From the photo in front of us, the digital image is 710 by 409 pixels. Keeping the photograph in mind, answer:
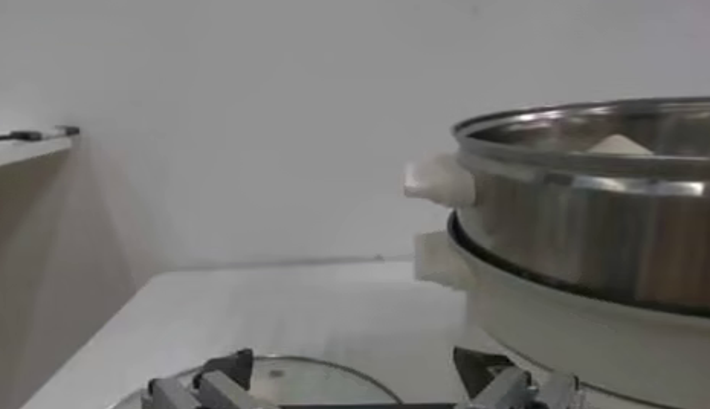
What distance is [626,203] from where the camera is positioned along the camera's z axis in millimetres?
238

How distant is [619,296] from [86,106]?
0.676 m

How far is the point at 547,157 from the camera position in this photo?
0.261m

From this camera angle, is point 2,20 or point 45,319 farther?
point 45,319

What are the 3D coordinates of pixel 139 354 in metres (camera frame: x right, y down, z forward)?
(-0.226, 0.157, 0.504)

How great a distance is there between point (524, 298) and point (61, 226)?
682mm

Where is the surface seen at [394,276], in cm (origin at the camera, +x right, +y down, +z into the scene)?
(5.2, 9.6, 66.4)

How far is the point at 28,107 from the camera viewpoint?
67.3 cm

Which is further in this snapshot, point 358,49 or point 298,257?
point 298,257

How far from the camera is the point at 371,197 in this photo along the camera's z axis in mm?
699

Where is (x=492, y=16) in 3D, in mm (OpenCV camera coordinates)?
(165, -227, 631)

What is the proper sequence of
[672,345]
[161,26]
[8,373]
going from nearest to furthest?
[672,345], [161,26], [8,373]

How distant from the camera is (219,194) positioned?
0.702 m

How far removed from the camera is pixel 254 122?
0.674 meters

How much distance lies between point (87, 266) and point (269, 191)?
1.009ft

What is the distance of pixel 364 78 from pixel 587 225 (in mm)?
450

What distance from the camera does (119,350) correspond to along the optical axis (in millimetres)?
513

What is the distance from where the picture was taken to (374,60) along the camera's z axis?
64.9 centimetres

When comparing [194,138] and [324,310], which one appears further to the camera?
[194,138]

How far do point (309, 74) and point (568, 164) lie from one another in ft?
1.505

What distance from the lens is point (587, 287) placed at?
26.0cm

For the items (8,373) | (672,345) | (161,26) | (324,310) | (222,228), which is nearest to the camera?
(672,345)

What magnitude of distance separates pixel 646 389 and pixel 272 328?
375mm
